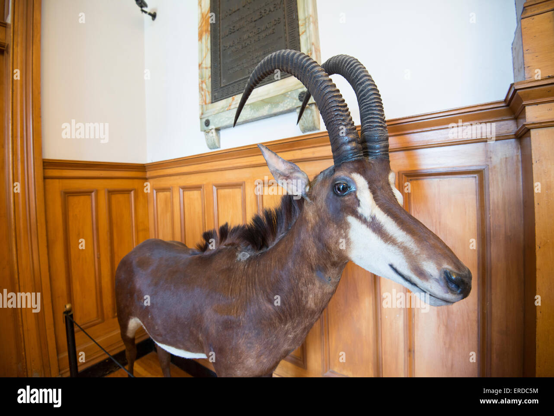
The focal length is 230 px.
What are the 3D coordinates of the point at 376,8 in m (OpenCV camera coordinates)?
(0.62, -1.24, 1.43)

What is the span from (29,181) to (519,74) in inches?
127

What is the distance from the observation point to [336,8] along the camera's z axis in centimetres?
158

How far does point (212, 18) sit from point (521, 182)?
2714mm

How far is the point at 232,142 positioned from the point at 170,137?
961mm

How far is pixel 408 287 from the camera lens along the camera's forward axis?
75 cm

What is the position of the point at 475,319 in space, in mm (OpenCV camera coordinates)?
(1054, 592, 1226)

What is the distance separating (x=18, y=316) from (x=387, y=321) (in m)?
2.83

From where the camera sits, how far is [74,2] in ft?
7.49

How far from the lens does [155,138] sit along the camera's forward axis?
2800mm

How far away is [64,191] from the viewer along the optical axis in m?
2.16

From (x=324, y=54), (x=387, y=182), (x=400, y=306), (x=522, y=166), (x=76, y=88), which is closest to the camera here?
(x=387, y=182)

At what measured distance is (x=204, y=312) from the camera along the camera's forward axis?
3.63 feet

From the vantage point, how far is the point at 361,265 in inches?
33.8

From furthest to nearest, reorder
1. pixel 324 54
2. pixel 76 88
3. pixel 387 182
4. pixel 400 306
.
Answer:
pixel 76 88 → pixel 324 54 → pixel 400 306 → pixel 387 182

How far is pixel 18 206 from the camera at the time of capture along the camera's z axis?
1.89 m

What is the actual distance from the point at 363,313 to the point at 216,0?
2978mm

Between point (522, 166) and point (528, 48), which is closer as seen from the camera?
point (528, 48)

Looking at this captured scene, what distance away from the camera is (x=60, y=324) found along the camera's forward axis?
2.07m

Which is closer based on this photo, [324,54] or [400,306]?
[400,306]

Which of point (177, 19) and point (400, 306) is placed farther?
point (177, 19)

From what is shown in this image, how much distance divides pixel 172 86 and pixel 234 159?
1365 millimetres

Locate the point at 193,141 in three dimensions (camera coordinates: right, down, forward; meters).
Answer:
(-0.90, -0.72, 2.48)
